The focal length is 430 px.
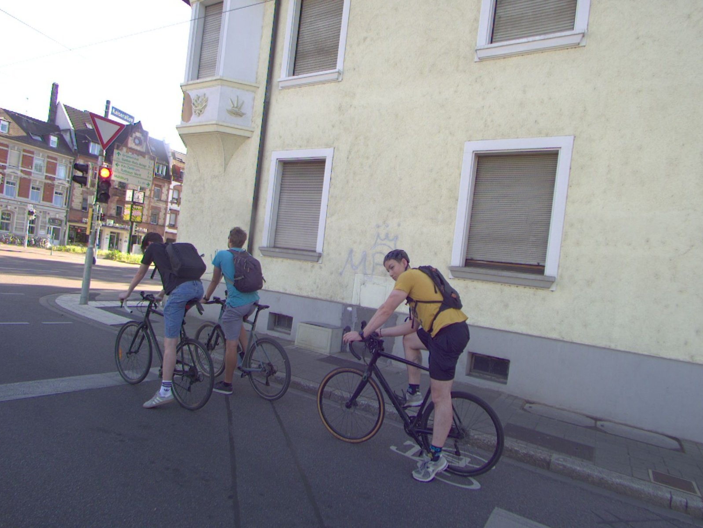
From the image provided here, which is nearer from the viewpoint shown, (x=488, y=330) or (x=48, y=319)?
(x=488, y=330)

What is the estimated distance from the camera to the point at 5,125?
48.4m

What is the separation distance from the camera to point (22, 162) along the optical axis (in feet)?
164

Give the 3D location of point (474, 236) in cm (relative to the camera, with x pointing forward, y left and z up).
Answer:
(689, -194, 41)

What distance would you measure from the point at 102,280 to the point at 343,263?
44.8 feet

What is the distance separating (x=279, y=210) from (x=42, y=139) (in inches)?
2287

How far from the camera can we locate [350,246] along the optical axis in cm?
786

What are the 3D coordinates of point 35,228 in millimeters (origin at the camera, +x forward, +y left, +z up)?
(51691, 37805, 4145)

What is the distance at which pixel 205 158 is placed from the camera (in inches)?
390

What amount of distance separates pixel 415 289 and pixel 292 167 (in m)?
5.88

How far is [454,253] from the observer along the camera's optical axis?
6.87 meters

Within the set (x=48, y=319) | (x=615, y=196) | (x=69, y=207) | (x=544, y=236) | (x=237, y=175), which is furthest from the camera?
(x=69, y=207)

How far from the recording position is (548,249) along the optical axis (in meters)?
6.23

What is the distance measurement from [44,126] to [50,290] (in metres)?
55.8

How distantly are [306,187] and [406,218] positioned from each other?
2377 mm

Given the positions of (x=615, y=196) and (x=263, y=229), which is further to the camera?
(x=263, y=229)

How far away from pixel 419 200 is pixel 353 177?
1.37m

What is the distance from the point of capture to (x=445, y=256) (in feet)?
22.8

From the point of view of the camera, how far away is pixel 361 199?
7800 mm

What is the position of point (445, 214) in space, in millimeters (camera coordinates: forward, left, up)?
(6960, -1503, 767)

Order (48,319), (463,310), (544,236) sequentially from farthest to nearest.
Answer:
(48,319) → (544,236) → (463,310)

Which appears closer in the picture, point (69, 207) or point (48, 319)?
point (48, 319)

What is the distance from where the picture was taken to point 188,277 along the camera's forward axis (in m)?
4.29
